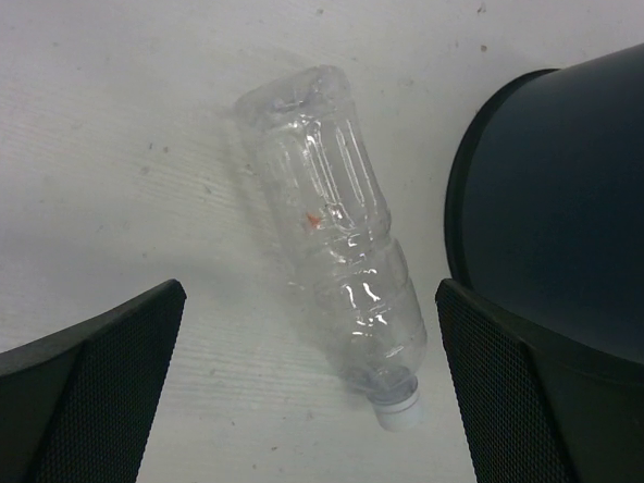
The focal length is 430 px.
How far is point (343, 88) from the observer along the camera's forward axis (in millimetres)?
209

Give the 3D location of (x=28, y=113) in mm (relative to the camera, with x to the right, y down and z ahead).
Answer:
(-143, -62, 206)

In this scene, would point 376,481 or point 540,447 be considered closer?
point 540,447

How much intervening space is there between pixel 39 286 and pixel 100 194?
55 mm

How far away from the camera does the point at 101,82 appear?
21.7cm

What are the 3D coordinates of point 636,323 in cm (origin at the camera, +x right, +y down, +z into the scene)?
(14.9, 3.9, 19.7)

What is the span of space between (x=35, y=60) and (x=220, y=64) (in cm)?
8.9

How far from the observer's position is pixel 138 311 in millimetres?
119

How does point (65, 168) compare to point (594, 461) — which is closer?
point (594, 461)

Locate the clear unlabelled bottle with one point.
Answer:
[337, 238]

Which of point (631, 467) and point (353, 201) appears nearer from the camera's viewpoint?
point (631, 467)

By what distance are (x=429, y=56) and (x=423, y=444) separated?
27.8 cm

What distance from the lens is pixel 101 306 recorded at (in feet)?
0.735

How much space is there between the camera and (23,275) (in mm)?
210

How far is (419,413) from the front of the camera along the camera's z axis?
0.836 feet

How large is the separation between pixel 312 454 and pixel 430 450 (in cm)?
9.6

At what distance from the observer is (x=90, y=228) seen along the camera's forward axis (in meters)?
0.220

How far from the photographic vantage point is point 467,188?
0.288m
